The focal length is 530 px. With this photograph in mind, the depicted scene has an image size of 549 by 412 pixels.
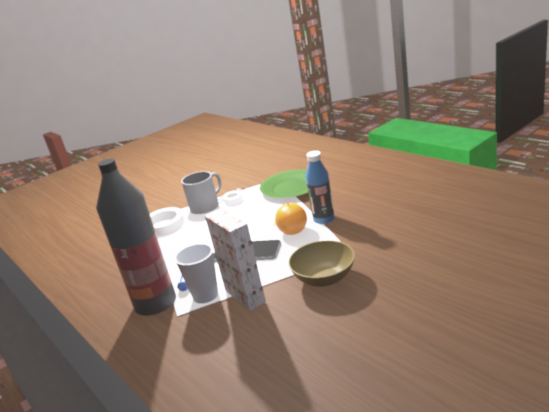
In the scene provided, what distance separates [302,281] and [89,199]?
91.0 cm

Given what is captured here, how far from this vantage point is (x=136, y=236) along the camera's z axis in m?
0.967

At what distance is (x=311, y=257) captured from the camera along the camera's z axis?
1082 millimetres

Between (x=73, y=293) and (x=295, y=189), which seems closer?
(x=73, y=293)

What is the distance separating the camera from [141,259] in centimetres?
98.6

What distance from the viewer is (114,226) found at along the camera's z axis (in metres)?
0.950

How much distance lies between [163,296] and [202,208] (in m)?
0.397

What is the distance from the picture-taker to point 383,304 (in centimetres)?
94.5

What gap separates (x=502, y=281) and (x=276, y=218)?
1.597 ft

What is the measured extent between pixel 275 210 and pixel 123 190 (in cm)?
48.3

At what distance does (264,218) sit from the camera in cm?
131.6

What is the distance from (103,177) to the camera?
3.083ft

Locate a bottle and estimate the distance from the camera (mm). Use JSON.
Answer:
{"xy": [134, 242], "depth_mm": 968}

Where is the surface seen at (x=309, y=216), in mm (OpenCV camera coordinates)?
(84, 26, 1280)

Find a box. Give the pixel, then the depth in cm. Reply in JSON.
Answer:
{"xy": [235, 258], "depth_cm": 94.6}

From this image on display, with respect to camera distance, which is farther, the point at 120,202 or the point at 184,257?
the point at 184,257

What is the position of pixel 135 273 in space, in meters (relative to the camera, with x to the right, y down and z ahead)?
(-0.261, 0.127, 0.995)

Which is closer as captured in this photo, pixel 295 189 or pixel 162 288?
pixel 162 288

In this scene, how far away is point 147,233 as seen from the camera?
3.224ft
